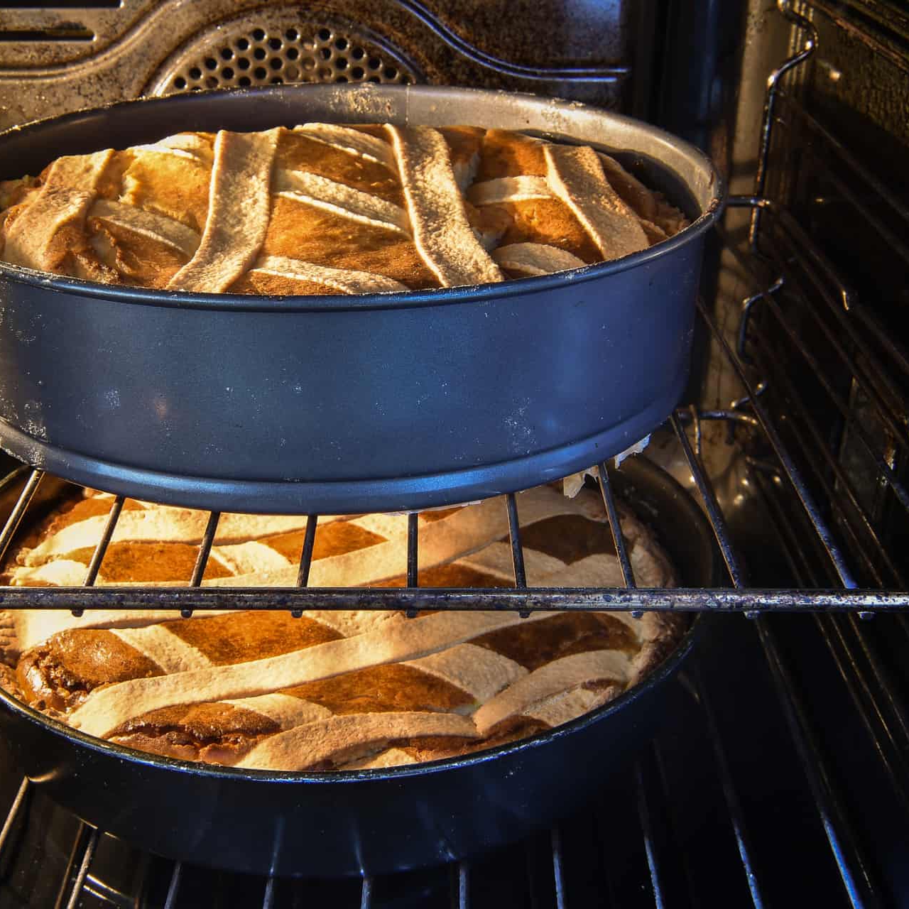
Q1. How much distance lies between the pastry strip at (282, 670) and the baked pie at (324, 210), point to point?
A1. 6.9 inches

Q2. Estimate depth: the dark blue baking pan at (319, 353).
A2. 21.6 inches

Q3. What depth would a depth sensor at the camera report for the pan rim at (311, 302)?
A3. 21.1 inches

